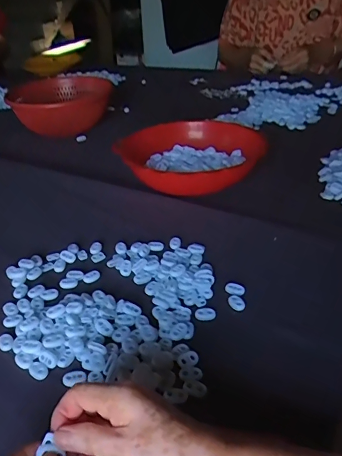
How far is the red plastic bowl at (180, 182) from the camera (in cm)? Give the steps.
Edge pixels: (112, 149), (267, 144)
Real size ≈ 27.0 cm
Size in the image = √((267 - 112)² + (149 - 144)²) = 155 px
Focal length ≈ 430 px
Depth = focal length × real size / size in the image = 430 × 27.0 / 155 = 74.9 cm
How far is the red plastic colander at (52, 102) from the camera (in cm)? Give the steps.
Edge pixels: (5, 99), (109, 99)
Real size ≈ 24.8 cm
Size in the image = 109 - 5 = 104 px
Depth = focal length × real size / size in the image = 430 × 24.8 / 104 = 102.5 cm
